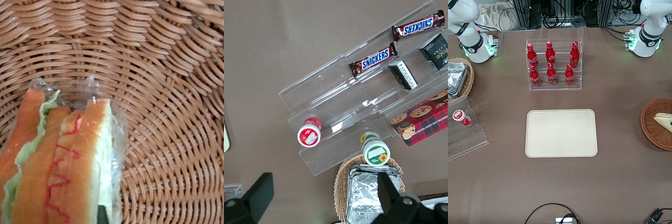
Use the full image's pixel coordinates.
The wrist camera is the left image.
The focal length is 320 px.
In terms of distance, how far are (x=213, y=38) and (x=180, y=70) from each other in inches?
1.39

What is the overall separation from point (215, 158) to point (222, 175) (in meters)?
0.015

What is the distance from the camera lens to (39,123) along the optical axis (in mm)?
162

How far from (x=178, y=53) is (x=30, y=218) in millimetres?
135

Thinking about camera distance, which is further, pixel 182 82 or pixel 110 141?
pixel 182 82

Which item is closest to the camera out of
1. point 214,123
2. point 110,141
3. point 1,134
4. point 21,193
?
point 21,193

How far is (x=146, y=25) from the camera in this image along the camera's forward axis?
0.191 m

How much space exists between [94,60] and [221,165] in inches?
4.51

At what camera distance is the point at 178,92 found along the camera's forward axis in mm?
216

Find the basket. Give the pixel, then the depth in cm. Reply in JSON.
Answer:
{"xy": [219, 82], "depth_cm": 20.4}

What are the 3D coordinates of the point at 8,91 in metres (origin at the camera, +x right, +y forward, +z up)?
(-0.066, 0.200, 0.013)

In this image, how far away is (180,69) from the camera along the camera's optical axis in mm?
213

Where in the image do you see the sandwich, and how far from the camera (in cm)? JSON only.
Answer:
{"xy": [54, 190], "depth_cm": 12.3}

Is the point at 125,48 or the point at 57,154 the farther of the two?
the point at 125,48

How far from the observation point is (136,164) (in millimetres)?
217

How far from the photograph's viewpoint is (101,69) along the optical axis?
8.12 inches

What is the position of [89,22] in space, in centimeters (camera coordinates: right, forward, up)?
(-1.4, 19.3, 5.4)

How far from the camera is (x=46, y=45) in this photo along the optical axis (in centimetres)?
20.1

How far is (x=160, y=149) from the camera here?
0.717ft
